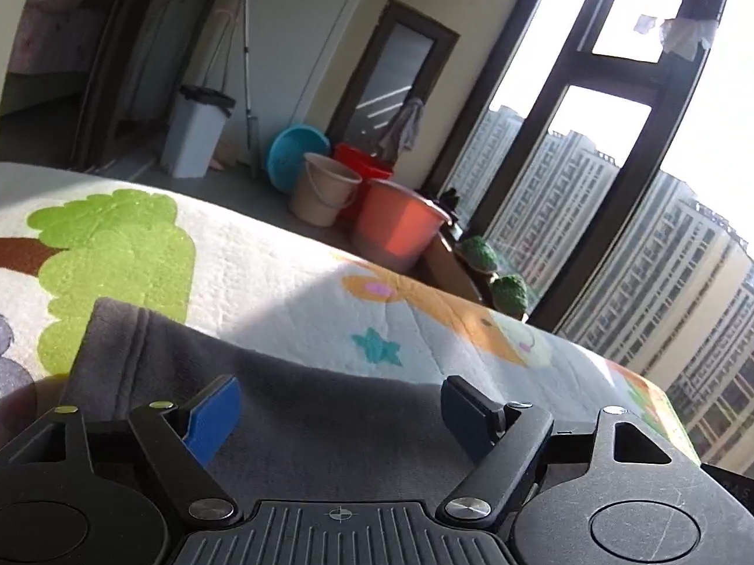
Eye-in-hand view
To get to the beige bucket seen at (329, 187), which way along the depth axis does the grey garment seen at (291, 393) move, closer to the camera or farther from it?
Farther.

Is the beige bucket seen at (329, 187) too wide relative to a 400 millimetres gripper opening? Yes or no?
No.

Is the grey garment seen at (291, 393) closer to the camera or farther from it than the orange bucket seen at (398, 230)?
Closer.

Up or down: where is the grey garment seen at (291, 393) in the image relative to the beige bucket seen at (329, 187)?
Down.

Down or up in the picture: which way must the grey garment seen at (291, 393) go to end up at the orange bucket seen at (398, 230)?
Up.

